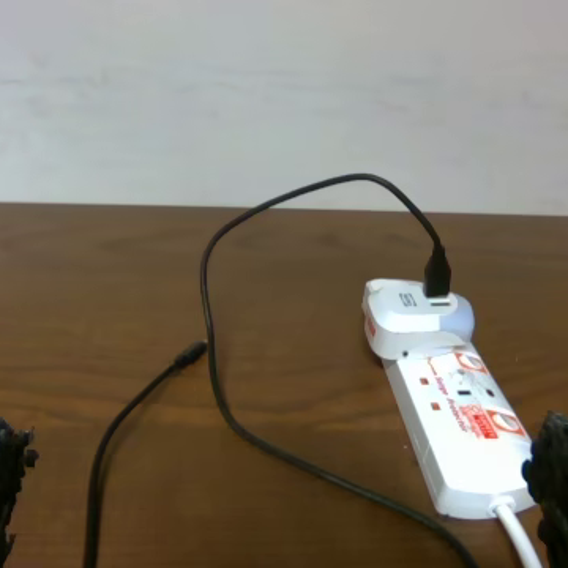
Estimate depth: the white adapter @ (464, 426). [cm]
29 centimeters.
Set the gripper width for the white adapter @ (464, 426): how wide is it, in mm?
63 millimeters.
